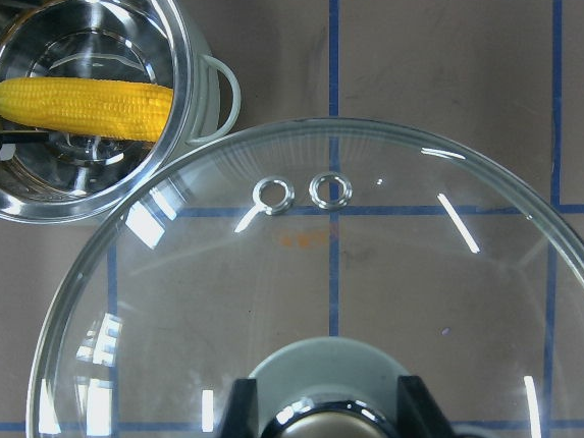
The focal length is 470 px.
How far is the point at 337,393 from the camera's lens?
14.9 centimetres

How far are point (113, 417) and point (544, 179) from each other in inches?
18.48

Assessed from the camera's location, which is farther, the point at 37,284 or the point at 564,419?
the point at 37,284

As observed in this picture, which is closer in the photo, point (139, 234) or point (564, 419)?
point (139, 234)

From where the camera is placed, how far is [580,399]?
46.2 cm

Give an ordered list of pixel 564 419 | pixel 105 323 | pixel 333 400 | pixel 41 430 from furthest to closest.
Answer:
1. pixel 564 419
2. pixel 105 323
3. pixel 41 430
4. pixel 333 400

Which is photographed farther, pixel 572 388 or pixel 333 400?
pixel 572 388

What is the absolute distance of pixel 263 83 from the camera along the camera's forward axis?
499 millimetres

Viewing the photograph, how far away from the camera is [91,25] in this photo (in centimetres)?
44.9

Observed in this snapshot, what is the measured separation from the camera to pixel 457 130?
1.633ft

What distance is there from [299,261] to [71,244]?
0.812ft

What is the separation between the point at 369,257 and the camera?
0.483 m

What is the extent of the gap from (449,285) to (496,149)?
154 millimetres

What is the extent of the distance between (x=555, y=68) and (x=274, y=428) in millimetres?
505

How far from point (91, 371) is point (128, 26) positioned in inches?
13.72

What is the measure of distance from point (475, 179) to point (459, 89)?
32.6 centimetres

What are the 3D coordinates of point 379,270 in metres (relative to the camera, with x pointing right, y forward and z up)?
(0.090, 0.484, -0.053)

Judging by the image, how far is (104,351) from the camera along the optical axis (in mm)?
215

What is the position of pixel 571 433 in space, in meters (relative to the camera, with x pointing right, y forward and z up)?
(0.242, 0.402, -0.186)

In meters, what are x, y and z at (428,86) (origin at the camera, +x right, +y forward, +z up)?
(0.143, 0.496, 0.140)

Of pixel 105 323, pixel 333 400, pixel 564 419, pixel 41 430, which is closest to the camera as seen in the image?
pixel 333 400

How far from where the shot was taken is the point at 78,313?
0.663 ft

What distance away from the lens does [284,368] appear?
16.0cm
